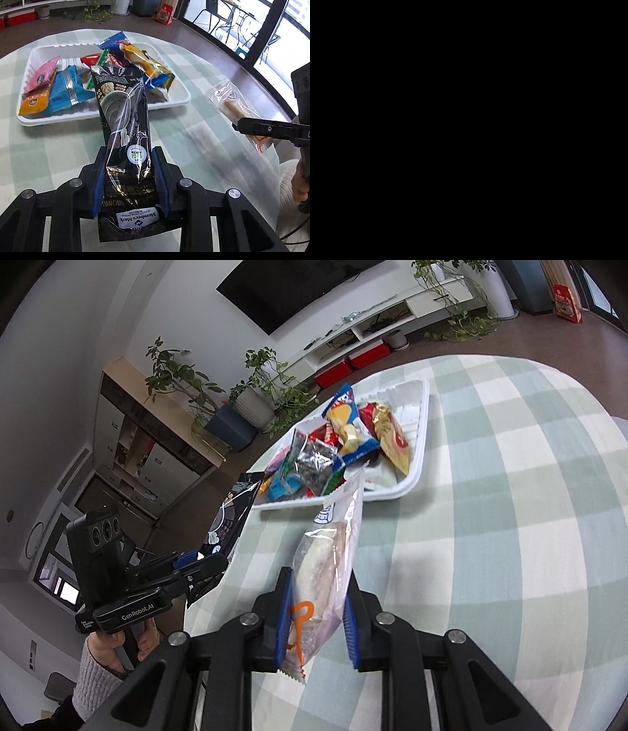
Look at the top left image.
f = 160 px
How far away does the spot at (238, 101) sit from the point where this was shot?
Around 0.193m.

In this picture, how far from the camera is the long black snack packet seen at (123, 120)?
Around 0.115m.

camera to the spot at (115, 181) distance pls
Around 0.096m.

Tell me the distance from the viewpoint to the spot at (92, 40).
Around 0.386m.

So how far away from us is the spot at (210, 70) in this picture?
Around 0.476m.

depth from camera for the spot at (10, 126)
Around 0.181m.

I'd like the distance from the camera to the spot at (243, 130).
Around 0.169m.

